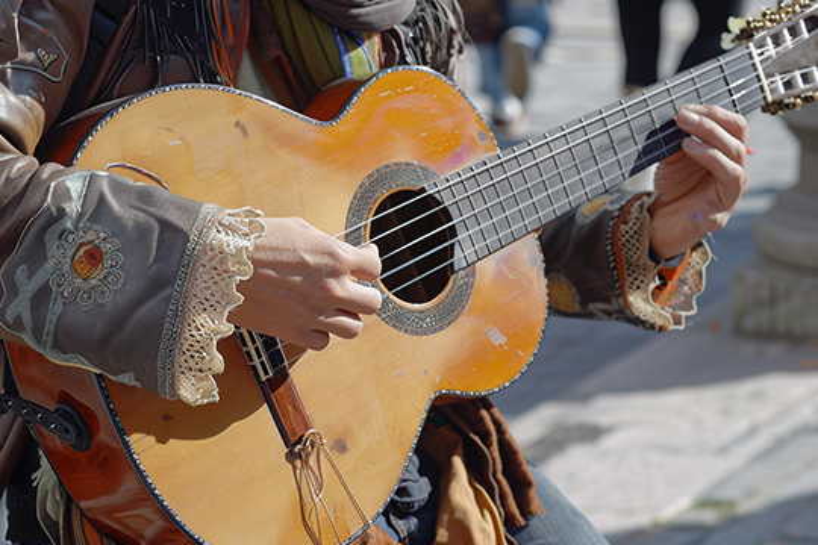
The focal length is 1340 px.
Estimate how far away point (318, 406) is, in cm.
143.9
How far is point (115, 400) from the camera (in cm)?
131.6
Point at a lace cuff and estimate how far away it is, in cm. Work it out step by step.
Position in the image: (214, 303)
Edge pixels: (187, 401), (240, 209)
Span in pixels = sqrt((240 - 187)**2 + (401 - 209)**2) = 199 px
Real span ~ 19.0 cm
Distance = focal length * real span / span in pixels = 1340 * 19.0 / 199 = 127.9 cm
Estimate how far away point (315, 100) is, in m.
1.524
